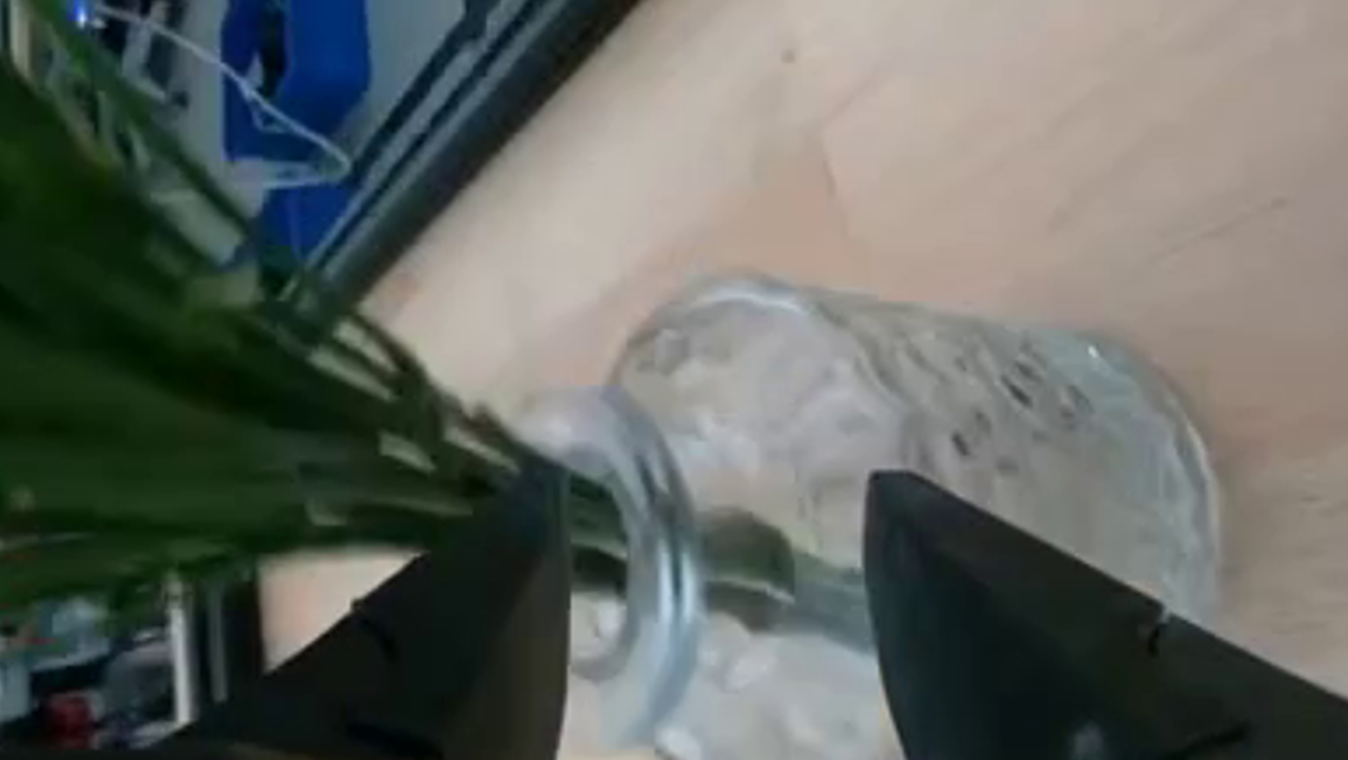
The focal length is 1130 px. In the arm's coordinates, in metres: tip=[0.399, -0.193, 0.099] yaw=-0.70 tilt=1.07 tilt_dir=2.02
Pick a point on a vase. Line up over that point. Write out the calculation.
Vase: at (789, 387)
Where the gripper would land: (1286, 455)
Gap right in the image ≈ -0.018 m
Gap up in the image ≈ 0.011 m
Image right, in the arm's axes = (cos(yaw), sin(yaw)) = (cos(-0.70), sin(-0.70)) = (0.765, -0.644)
Image up, in the arm's axes = (-sin(yaw), cos(yaw)) = (0.644, 0.765)
Move = gap right × image right + gap up × image up = -0.018 × (0.765, -0.644) + 0.011 × (0.644, 0.765) = (-0.007, 0.020) m
New position = tip + move = (0.399, -0.193) + (-0.007, 0.020) = (0.392, -0.173) m
Distance to move = √((-0.007)² + 0.020²) = 0.021 m
Already lined up (within 0.02 m)? 0.021 ≥ 0.02, so no
